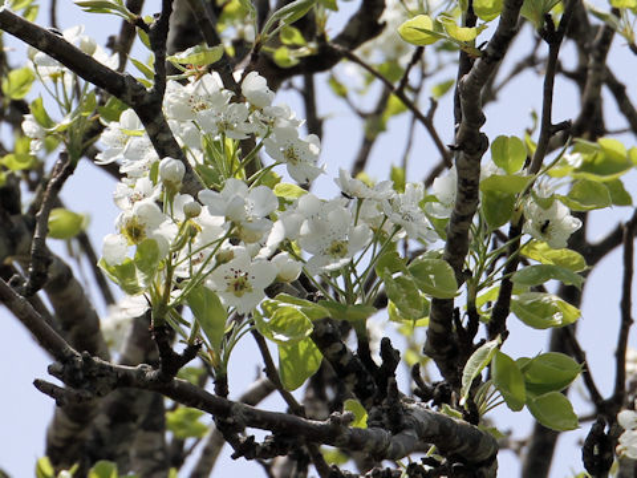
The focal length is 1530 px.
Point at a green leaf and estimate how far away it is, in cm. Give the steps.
Pixel: (546, 275)
Endpoints: (512, 275), (583, 278)
Size in pixels = sqrt((583 - 512)^2 + (278 - 275)^2) = 71 px
Physical size ≈ 3.0 cm
Distance from the camera = focal length * physical size / size in pixels = 1530 * 3.0 / 71 = 64.6 cm
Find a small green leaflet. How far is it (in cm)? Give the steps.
Pixel: (477, 365)
Endpoints: (461, 404), (496, 337)
Size in pixels = sqrt((496 - 461)^2 + (404 - 337)^2) = 76 px
Physical size ≈ 3.1 cm
Distance from the camera = focal length * physical size / size in pixels = 1530 * 3.1 / 76 = 62.4 cm
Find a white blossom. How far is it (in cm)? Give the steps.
Pixel: (243, 207)
Endpoints: (203, 190), (271, 222)
Size in pixels = sqrt((271 - 203)^2 + (222 - 190)^2) = 75 px
Physical size ≈ 2.8 cm
Distance from the camera = focal length * physical size / size in pixels = 1530 * 2.8 / 75 = 57.1 cm
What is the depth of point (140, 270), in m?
0.55
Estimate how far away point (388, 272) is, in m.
0.63
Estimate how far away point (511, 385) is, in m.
0.62
